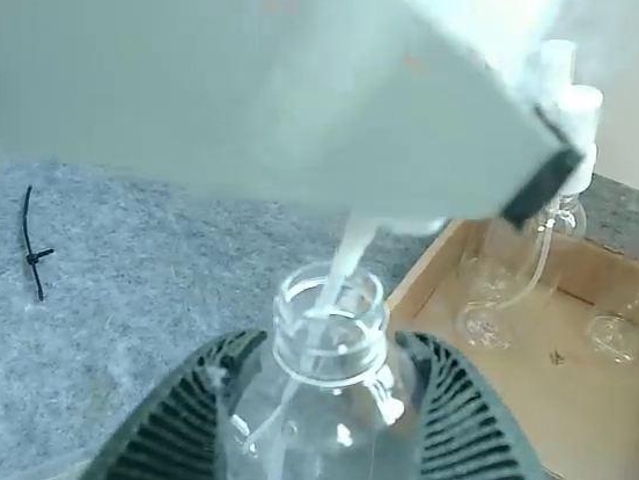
**Question:** Camera-to-spot at pixel x=204, y=223 range? Measure in centimetres. Return JSON.
**Answer:** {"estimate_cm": 34.8}

**Question:** Camera-to-spot at pixel x=28, y=430 range? Measure in centimetres. Return JSON.
**Answer:** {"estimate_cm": 23.3}

**Question:** Camera-to-open bottle at x=324, y=423 range? Measure in centimetres. Return JSON.
**Answer:** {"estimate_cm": 9.7}

**Question:** Camera-to-spot at pixel x=265, y=275 range? Measure in centimetres. Return JSON.
**Answer:** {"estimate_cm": 31.5}

